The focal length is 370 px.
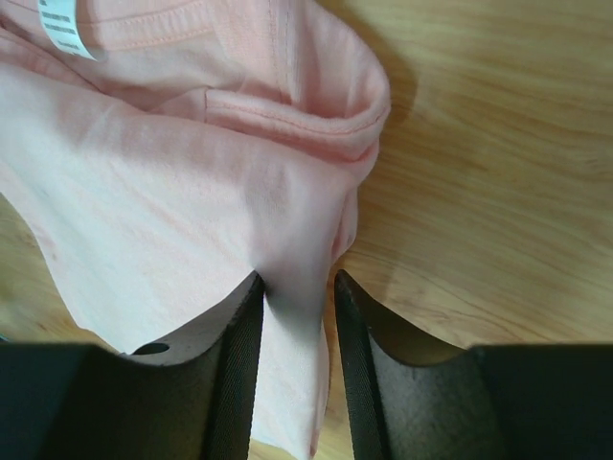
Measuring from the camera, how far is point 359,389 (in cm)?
8.4

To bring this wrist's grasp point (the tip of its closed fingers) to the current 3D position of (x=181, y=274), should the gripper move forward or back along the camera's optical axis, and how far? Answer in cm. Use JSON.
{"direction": "forward", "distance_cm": 3.0}

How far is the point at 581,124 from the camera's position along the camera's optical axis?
9.9cm

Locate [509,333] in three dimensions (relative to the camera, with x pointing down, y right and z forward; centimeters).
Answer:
(4.1, 8.1, 14.5)

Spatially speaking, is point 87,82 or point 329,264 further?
point 87,82

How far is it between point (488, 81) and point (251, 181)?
77 mm

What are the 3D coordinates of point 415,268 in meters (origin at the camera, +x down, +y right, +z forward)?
(0.016, 0.045, 0.149)

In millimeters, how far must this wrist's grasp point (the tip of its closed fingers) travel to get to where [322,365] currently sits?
43

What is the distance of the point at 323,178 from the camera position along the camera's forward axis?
0.387 ft

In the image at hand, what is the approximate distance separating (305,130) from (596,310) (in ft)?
0.381

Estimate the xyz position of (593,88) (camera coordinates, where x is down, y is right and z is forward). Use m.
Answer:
(-0.036, 0.075, 0.094)

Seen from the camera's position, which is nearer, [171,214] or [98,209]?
[171,214]

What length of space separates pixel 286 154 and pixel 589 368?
10.1cm

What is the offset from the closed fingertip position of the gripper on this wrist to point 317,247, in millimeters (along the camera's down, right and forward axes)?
(-14, 6, -24)

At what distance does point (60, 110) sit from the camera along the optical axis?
14.9 cm

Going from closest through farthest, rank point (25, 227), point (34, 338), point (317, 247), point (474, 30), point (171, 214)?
point (474, 30) → point (317, 247) → point (171, 214) → point (25, 227) → point (34, 338)

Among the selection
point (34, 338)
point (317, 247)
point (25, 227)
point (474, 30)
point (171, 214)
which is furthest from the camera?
point (34, 338)

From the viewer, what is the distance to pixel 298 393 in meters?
0.172

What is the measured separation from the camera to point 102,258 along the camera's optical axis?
0.680 feet

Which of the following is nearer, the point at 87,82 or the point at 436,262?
the point at 436,262

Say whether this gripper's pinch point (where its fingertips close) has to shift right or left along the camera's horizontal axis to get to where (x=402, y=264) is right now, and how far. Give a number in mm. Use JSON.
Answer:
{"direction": "right", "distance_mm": 42}

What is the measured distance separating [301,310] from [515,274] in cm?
7.8

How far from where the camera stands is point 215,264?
16.2 centimetres

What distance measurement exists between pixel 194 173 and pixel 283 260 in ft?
0.142

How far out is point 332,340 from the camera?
194mm

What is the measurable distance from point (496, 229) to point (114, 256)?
0.184 metres

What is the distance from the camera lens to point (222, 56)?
0.433 feet
